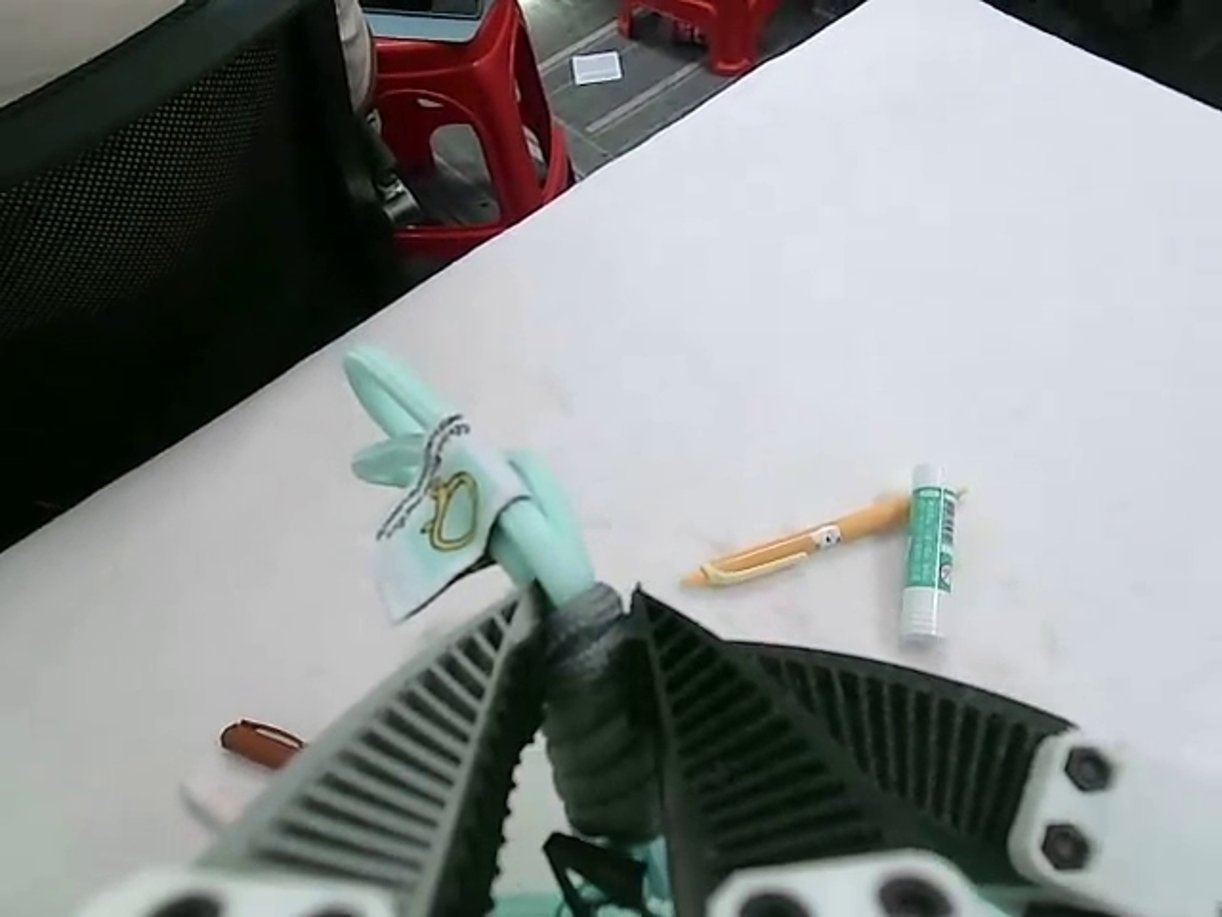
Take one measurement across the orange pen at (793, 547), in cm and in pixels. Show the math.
True size ≈ 11.7 cm
Edges: (687, 585), (910, 506)
Size in pixels = sqrt((910 - 687)^2 + (585 - 506)^2) = 237 px
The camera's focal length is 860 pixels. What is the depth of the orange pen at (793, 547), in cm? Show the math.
Depth = focal length * true size / size in pixels = 860 * 11.7 / 237 = 42.5 cm
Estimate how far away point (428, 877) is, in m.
0.079
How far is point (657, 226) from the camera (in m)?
0.561
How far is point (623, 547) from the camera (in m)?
0.450
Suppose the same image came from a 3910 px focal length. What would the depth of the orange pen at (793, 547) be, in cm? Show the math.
Depth = focal length * true size / size in pixels = 3910 * 11.7 / 237 = 193.0 cm
